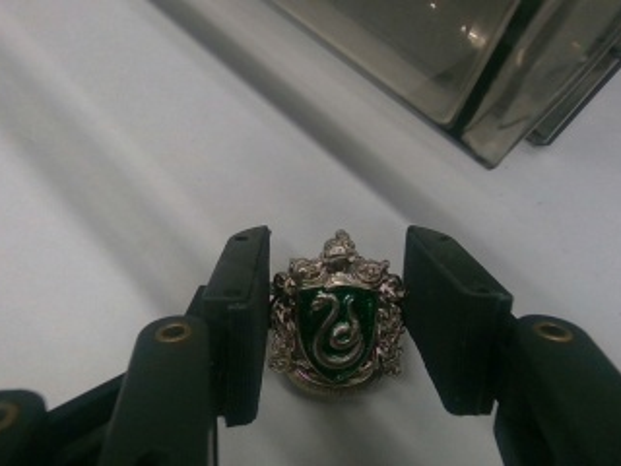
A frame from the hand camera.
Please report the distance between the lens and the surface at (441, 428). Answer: The depth is 10.6 centimetres.
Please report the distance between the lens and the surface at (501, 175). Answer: The depth is 14.0 centimetres.
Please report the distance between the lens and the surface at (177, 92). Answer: The depth is 14.6 centimetres.
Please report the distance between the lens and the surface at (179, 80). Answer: The depth is 14.8 centimetres.
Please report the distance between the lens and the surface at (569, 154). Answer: The depth is 14.5 centimetres.
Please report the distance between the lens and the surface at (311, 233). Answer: The depth is 12.6 centimetres.
